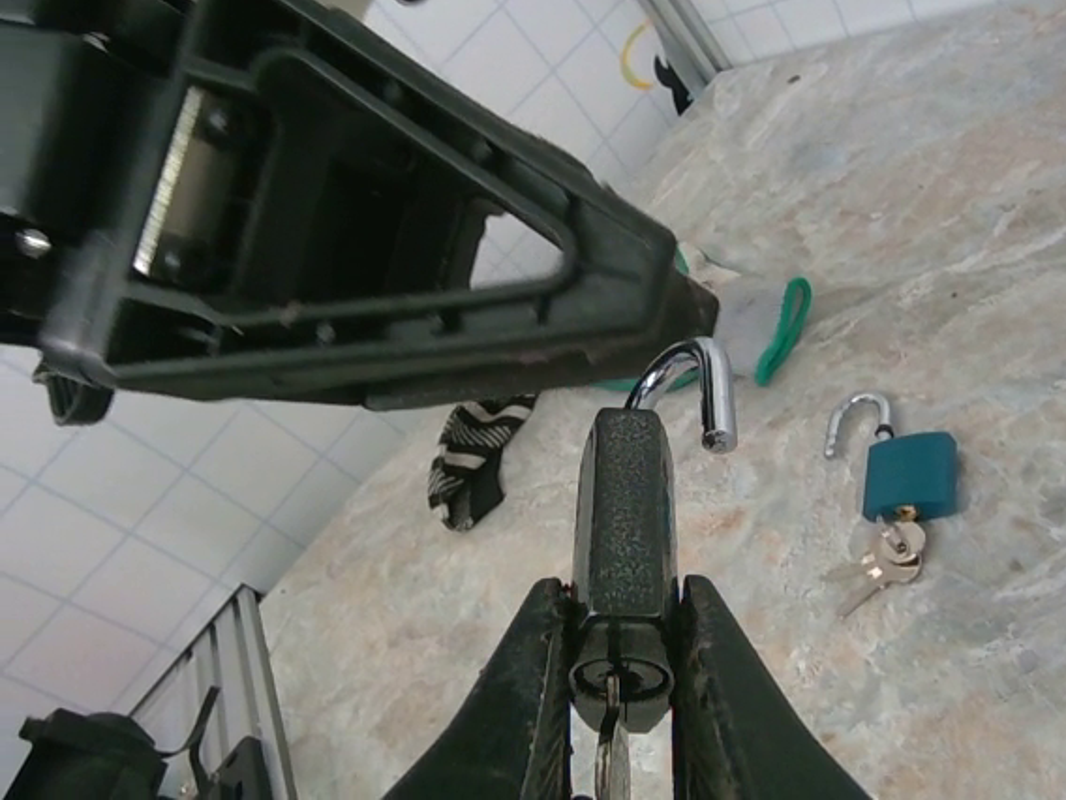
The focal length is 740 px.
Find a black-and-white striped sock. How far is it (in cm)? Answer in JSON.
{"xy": [464, 472], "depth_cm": 53.8}
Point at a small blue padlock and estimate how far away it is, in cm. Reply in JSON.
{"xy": [911, 470], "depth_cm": 30.6}
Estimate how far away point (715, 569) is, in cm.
35.5
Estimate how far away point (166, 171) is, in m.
0.10
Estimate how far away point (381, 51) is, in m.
0.10
